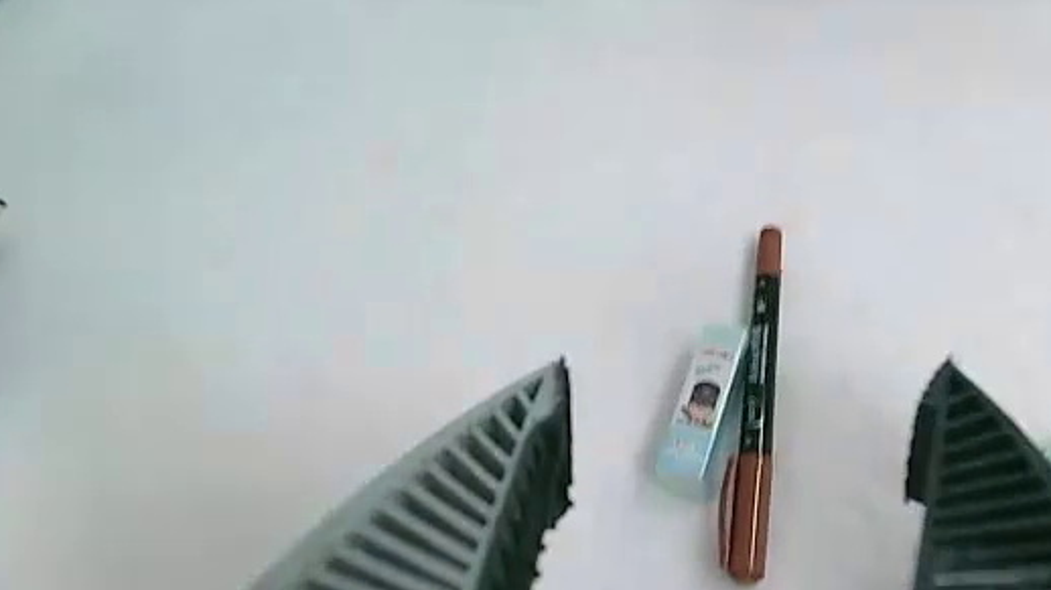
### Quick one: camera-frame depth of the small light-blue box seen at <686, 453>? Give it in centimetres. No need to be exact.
30 centimetres

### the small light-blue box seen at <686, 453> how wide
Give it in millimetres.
17 millimetres

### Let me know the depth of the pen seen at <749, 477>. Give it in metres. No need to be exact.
0.29 metres

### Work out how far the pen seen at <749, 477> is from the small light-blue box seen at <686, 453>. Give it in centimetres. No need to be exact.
2 centimetres

